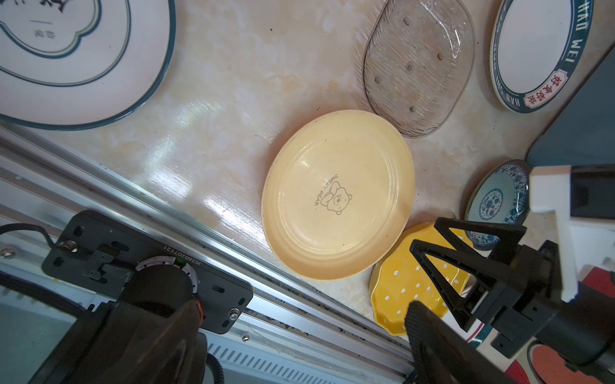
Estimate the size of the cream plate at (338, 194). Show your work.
Actual span ≈ 19.9 cm
Edges: (293, 270), (383, 119)
Span in pixels = sqrt((383 - 293)^2 + (270 - 119)^2) = 176 px
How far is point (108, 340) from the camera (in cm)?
12.4
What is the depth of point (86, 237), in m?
0.202
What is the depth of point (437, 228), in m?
0.276
